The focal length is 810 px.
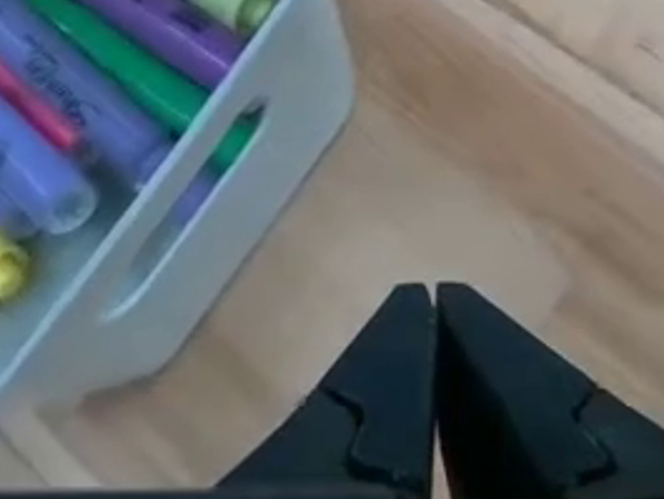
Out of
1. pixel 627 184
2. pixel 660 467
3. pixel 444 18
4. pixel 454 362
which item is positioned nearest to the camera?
pixel 660 467

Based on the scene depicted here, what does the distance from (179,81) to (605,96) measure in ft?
0.392

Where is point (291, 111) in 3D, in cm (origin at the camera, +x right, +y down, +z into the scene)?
(-0.9, -3.3, 19.5)

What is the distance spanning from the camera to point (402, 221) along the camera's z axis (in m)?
0.226

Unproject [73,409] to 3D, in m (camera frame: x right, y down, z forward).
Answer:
(-0.074, 0.046, 0.242)

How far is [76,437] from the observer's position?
0.240 meters

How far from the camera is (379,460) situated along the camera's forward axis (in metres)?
0.063

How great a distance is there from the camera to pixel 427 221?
0.737ft

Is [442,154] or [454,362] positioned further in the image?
[442,154]

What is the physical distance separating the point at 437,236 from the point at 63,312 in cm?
10.6

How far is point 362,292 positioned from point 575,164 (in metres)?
0.068

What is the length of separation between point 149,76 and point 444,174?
8.9 cm

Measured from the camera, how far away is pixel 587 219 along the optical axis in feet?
0.703

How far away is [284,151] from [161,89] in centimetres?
4.7

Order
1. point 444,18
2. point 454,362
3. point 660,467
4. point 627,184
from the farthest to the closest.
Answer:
point 444,18 → point 627,184 → point 454,362 → point 660,467

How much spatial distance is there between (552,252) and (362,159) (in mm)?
59

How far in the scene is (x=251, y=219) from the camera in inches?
8.57

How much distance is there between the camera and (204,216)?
0.188 meters

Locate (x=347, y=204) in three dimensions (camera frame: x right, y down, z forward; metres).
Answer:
(0.005, -0.013, 0.231)

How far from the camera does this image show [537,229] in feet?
0.712

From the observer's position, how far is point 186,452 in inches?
9.10

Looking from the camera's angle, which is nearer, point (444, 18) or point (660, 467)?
point (660, 467)

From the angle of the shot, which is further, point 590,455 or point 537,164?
point 537,164
